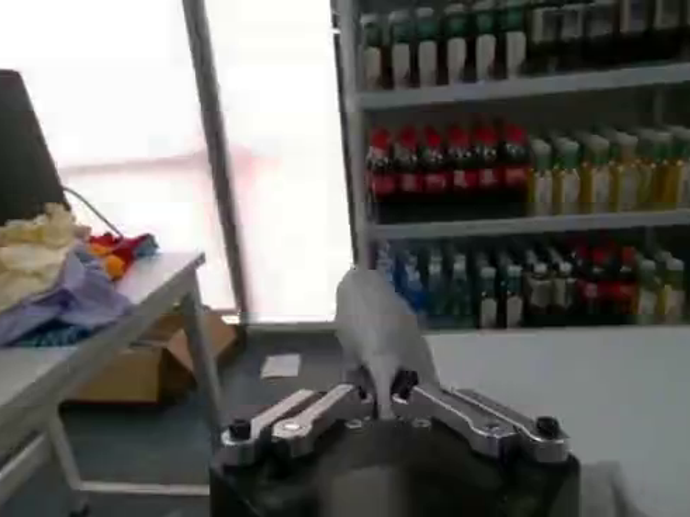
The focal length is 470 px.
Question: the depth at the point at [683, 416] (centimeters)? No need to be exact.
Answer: about 40 cm

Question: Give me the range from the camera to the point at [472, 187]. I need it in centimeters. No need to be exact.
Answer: about 126 cm

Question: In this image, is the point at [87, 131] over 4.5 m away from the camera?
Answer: nope

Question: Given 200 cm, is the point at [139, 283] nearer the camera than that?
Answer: yep

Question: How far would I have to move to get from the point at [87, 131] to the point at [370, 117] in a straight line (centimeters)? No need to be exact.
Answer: about 131 cm

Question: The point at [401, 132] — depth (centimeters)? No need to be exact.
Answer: about 138 cm

